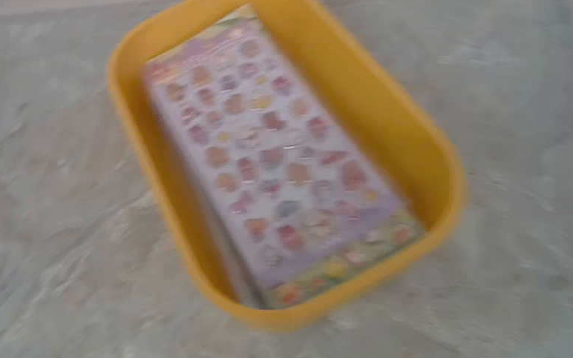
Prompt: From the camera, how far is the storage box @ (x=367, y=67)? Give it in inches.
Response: about 13.8 inches

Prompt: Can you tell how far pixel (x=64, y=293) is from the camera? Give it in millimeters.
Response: about 344 millimeters

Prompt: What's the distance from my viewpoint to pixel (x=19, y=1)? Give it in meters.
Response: about 0.487 meters

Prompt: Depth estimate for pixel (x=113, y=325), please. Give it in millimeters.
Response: about 333 millimeters

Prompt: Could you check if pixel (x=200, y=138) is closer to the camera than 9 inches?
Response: no

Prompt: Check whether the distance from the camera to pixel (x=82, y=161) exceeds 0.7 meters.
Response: no

